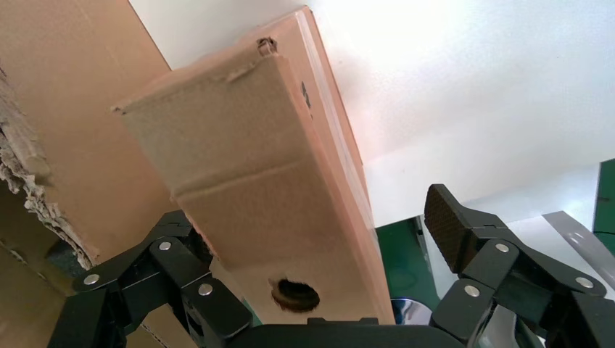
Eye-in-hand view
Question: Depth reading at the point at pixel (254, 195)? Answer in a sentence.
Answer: From the viewpoint of this photo, the point at pixel (254, 195) is 10.1 cm away.

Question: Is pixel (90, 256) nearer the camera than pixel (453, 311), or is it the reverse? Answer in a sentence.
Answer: Measured from the camera, the closer of pixel (90, 256) and pixel (453, 311) is pixel (453, 311).

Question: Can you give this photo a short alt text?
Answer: Cardboard box between black gripper fingers

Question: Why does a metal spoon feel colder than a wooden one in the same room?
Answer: Metal conducts heat away from your skin faster than wood does, even though both are at the same temperature.

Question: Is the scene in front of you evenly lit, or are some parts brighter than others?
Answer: It's uneven, with a bright glare on the white surface and darker areas toward the lower left.

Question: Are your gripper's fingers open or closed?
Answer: They are open, with a wide gap between them.

